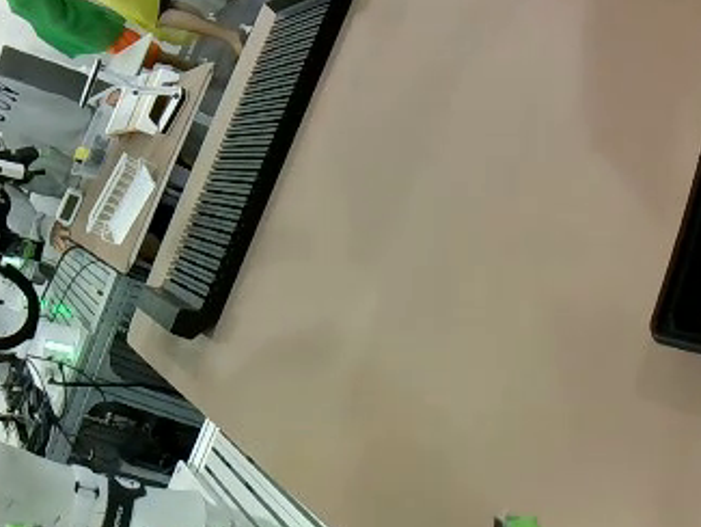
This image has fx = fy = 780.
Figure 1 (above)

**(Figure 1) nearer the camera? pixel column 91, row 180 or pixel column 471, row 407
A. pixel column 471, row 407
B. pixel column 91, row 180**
A. pixel column 471, row 407

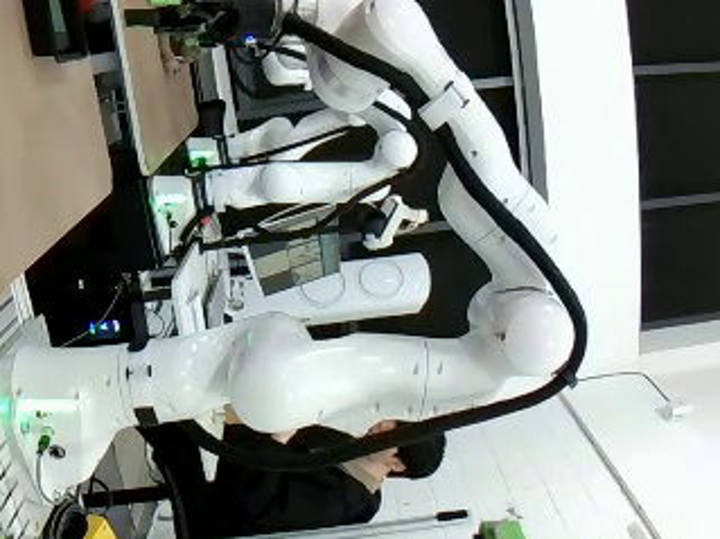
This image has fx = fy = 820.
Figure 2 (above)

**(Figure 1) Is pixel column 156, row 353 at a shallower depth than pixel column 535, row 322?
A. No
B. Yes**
A. No

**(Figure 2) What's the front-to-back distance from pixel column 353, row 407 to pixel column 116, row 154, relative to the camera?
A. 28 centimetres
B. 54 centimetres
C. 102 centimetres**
C. 102 centimetres

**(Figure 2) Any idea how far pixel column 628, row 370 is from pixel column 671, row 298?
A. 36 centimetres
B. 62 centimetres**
B. 62 centimetres

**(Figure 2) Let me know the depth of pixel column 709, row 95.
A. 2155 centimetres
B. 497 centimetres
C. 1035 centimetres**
B. 497 centimetres

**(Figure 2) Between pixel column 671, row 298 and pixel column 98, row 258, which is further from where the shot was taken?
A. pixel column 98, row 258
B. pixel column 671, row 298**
B. pixel column 671, row 298

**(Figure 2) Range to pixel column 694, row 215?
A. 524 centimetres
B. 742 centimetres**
A. 524 centimetres

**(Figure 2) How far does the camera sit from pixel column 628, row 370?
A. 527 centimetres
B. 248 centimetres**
A. 527 centimetres

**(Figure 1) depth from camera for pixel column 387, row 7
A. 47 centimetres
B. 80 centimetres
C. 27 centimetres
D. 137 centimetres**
B. 80 centimetres

